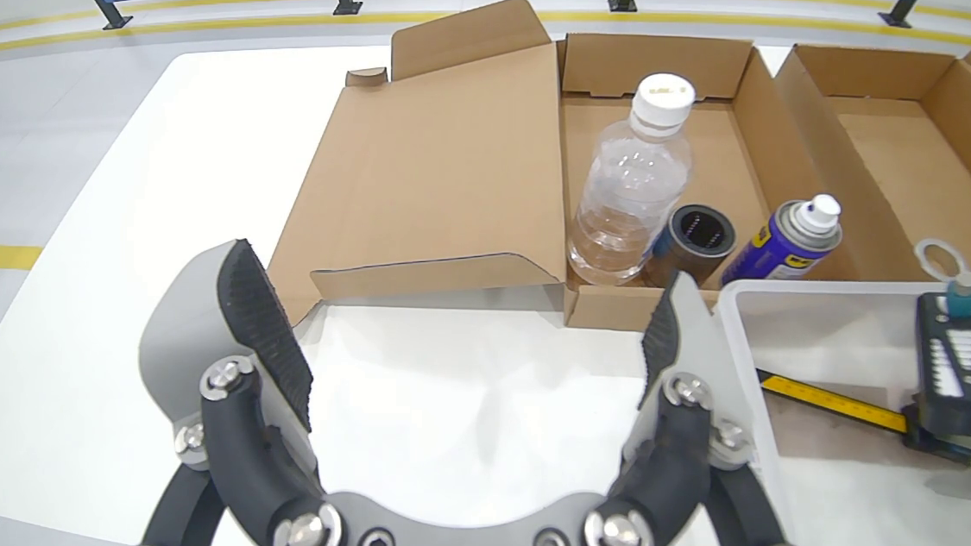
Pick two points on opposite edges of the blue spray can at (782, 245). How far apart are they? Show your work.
Actual size: about 4.6 cm
Endpoints: (763, 226), (809, 272)
Size in pixels = sqrt((809 - 763)^2 + (272 - 226)^2) = 65 px
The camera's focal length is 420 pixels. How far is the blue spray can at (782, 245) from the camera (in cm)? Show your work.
Distance = focal length * actual size / size in pixels = 420 * 4.6 / 65 = 29.7 cm
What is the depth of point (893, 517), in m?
0.260
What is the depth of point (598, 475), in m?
0.289
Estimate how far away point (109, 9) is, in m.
2.318
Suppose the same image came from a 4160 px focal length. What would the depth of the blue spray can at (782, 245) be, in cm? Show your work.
Distance = focal length * actual size / size in pixels = 4160 * 4.6 / 65 = 294.4 cm
